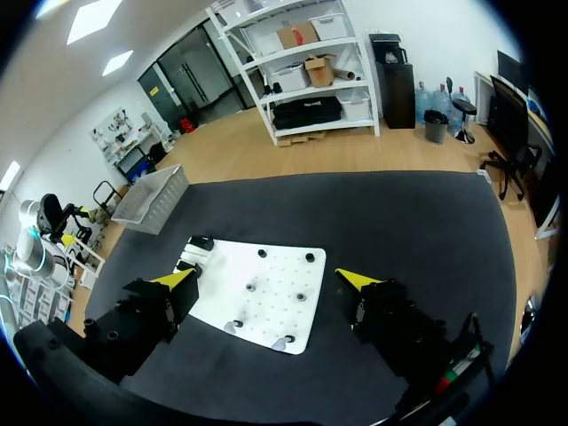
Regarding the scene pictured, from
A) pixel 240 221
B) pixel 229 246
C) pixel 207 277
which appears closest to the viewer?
pixel 207 277

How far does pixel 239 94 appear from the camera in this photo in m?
3.462

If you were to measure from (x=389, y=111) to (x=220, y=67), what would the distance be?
333.7cm

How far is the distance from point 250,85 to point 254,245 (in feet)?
5.934

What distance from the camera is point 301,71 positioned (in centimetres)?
133.8

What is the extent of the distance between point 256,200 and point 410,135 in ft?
6.162

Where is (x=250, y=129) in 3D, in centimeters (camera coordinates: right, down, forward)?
(-33.5, -123.3, 278.6)

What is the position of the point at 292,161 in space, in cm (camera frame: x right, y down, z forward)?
(19.9, -43.8, 178.4)

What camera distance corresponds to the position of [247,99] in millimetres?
3569

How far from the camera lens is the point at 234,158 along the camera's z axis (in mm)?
2302

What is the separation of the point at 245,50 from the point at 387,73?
268.4 cm

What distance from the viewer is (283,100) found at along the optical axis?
203.3 cm

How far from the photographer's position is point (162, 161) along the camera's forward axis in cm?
372.3

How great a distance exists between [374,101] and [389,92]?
0.218 m

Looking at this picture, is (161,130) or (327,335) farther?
(161,130)

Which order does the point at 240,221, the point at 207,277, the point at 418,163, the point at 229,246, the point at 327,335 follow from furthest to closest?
the point at 418,163
the point at 240,221
the point at 229,246
the point at 207,277
the point at 327,335

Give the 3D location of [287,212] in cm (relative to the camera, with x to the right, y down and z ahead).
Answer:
(3.0, 1.0, 35.4)

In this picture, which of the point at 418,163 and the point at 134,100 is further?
the point at 134,100

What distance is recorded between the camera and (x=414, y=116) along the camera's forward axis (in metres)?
1.336

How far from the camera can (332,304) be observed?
21.6 cm

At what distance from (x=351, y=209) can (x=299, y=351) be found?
23.9cm

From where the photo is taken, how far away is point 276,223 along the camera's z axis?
0.347m

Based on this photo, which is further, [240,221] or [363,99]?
[363,99]
